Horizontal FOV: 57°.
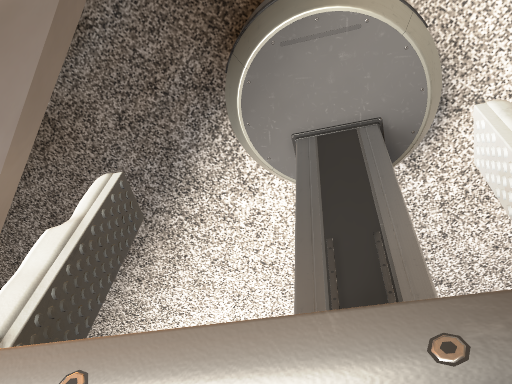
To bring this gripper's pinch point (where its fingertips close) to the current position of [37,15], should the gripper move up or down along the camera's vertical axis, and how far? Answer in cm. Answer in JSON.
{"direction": "up", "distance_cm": 28.8}

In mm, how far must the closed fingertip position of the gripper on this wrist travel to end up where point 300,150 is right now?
1006

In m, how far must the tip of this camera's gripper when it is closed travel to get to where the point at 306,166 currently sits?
0.929

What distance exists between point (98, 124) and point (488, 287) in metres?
1.528

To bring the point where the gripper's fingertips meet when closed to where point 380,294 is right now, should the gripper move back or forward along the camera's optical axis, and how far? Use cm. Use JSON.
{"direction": "forward", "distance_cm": 54.1}

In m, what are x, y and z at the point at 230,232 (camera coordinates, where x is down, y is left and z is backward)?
(0.149, 0.094, -1.724)

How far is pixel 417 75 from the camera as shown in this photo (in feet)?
3.638

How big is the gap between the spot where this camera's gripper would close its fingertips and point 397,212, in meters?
0.740

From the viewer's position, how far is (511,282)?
68.79 inches

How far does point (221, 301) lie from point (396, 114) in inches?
43.49

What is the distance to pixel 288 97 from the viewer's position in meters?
1.163

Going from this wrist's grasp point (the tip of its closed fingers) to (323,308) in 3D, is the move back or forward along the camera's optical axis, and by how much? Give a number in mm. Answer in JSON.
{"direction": "forward", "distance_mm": 546}

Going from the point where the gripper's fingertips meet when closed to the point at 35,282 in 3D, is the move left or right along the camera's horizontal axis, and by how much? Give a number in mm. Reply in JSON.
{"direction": "left", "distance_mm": 65}

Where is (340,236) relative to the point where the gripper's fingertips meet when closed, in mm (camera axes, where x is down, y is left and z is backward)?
(87, -138, -678)

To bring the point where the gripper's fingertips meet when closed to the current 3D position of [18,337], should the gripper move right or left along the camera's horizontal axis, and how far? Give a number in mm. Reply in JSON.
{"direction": "left", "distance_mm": 62}

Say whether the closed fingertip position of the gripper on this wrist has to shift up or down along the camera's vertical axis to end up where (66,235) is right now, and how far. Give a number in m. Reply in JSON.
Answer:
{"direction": "down", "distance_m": 0.020}

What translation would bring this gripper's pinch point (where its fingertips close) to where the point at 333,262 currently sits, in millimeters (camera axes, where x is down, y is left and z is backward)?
(125, -116, -621)

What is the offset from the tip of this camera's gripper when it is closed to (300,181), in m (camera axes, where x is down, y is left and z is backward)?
(-0.015, -0.086, -0.872)

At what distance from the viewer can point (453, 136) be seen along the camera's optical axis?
145.6 cm

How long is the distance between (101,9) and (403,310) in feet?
4.768
